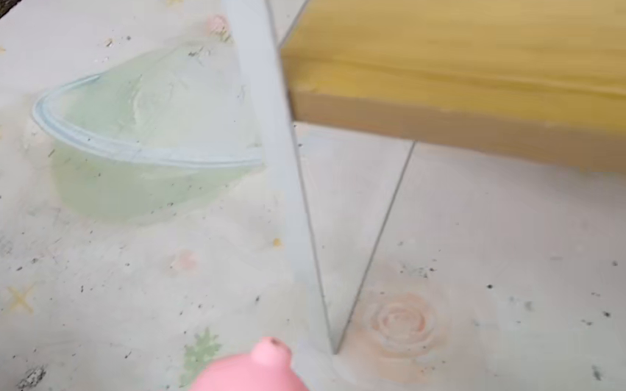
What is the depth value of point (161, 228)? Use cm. 32.5 cm
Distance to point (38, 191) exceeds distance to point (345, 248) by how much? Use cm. 5.7 cm
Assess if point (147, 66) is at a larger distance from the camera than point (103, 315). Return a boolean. True
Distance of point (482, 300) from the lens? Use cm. 27.5 cm
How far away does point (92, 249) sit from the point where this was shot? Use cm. 32.0 cm
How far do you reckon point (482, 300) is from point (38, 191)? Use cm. 31.8 cm
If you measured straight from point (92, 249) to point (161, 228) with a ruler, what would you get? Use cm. 5.1 cm
